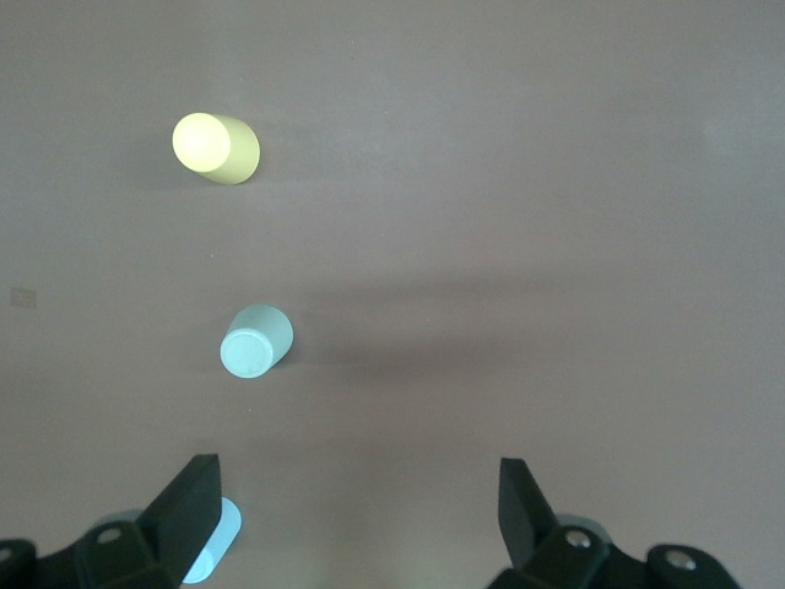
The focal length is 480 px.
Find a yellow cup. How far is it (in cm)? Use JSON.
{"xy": [216, 146], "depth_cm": 46.4}
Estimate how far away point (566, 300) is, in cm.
58.5
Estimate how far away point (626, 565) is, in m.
0.10
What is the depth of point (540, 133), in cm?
54.8
